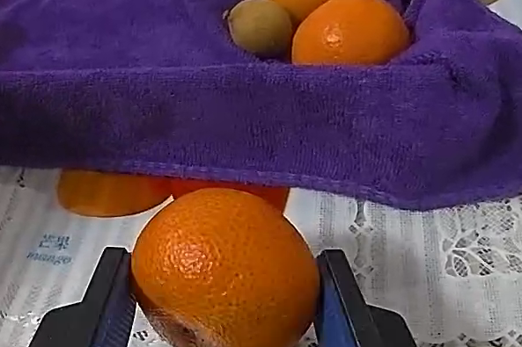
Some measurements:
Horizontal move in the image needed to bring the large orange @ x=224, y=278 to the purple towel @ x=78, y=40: left.
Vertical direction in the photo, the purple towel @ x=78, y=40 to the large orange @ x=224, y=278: down.
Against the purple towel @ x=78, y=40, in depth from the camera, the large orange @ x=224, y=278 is closer.
